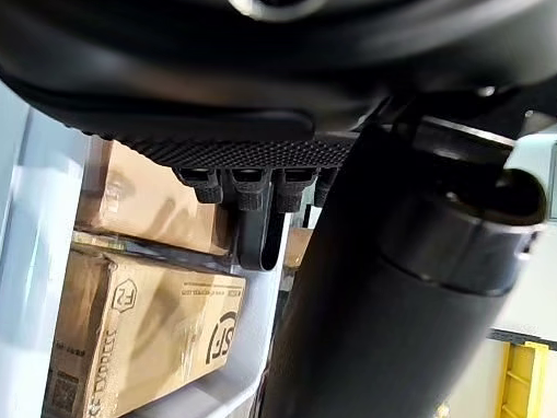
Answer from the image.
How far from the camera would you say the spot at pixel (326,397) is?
0.085 meters.
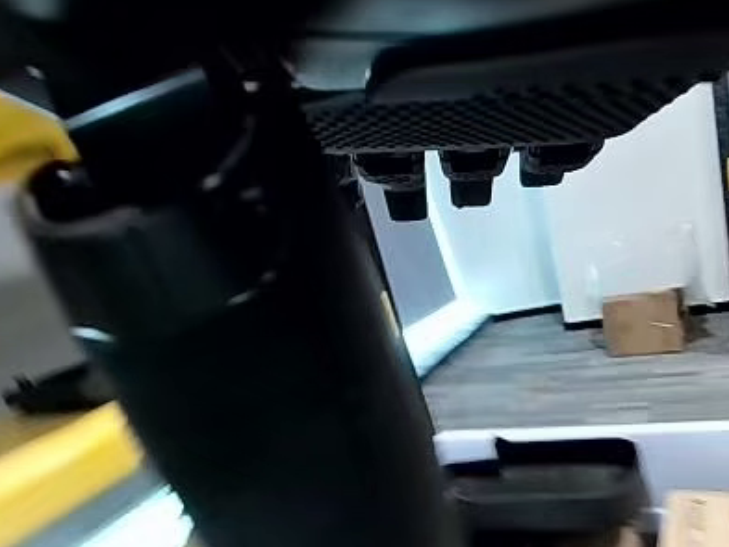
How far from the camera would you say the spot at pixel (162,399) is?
0.064 meters.
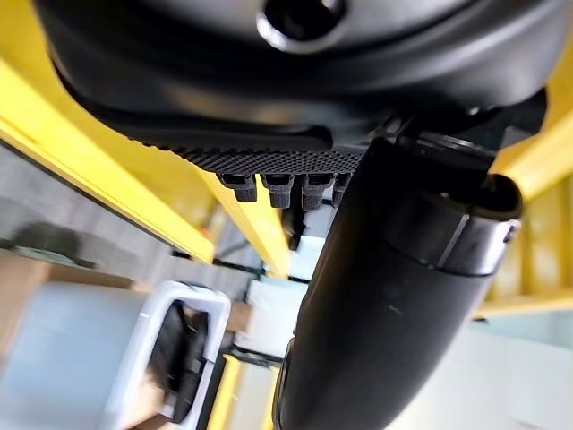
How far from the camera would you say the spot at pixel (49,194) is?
0.698 meters.
